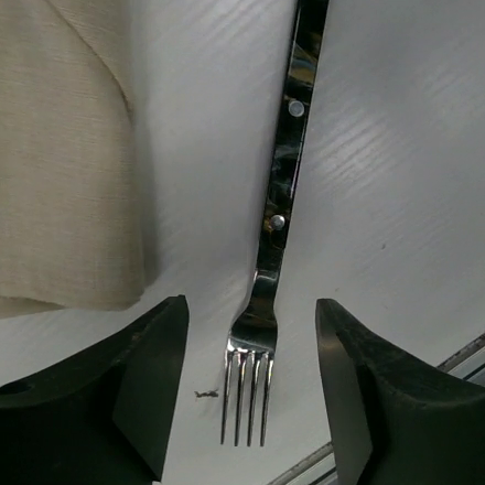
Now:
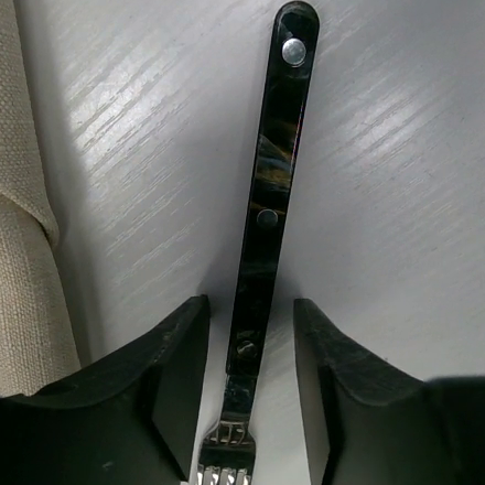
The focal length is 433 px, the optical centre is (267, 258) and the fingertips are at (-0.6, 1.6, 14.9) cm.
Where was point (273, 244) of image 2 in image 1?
[301, 130]
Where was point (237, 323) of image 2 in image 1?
[270, 199]
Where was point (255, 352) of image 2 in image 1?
[284, 225]
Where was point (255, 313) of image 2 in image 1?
[284, 191]
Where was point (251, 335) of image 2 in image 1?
[281, 212]
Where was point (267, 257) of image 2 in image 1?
[294, 142]
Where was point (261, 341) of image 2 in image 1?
[290, 217]
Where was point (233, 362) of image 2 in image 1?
[264, 234]
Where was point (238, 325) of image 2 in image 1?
[271, 201]
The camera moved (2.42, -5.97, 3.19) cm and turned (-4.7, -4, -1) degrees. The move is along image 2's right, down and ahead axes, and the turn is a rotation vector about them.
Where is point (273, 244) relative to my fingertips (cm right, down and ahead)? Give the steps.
In image 1: (301, 130)
Lens distortion: small
Without the rotation = (301, 130) rotated by (4.7, 4, 1) degrees = (336, 90)
Disparity in y = 90 - 244 = -154 px
Pixels from centre = 90 - 258 = -168 px
Depth = (focal length * move down - pixels from centre * move ahead) / disparity = (433 * (-5.97) - (-168) * 3.19) / (-154) = (-2585.01 - (-535.92)) / (-154) = -2049.09 / (-154) = 13.3 cm
Right of the camera = (x - centre x) * depth / focal length = (273 - 267) * 13.3 / 433 = 0.2 cm
Down from the camera = (y - centre y) * depth / focal length = (244 - 258) * 13.3 / 433 = -0.4 cm
Offset = (right, down, depth) - fingertips = (0.2, -0.4, 13.3) - (-0.6, 1.6, 14.9) = (0.8, -2.0, -1.6) cm
Would closing now pinch that exact spot? no
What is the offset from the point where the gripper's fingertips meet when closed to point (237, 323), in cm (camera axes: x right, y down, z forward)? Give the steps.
In image 1: (270, 199)
Lens distortion: small
Without the rotation = (270, 199) rotated by (4.7, 4, 1) degrees = (302, 162)
Disparity in y = 162 - 323 = -161 px
Pixels from centre = 162 - 258 = -96 px
Depth = (focal length * move down - pixels from centre * move ahead) / disparity = (433 * (-5.97) - (-96) * 3.19) / (-161) = (-2585.01 - (-306.24)) / (-161) = -2278.77 / (-161) = 14.2 cm
Right of the camera = (x - centre x) * depth / focal length = (237 - 267) * 14.2 / 433 = -1.0 cm
Down from the camera = (y - centre y) * depth / focal length = (323 - 258) * 14.2 / 433 = 2.1 cm
Offset = (right, down, depth) - fingertips = (-1.0, 2.1, 14.2) - (-0.6, 1.6, 14.9) = (-0.4, 0.5, -0.7) cm
Would closing now pinch that exact spot? yes
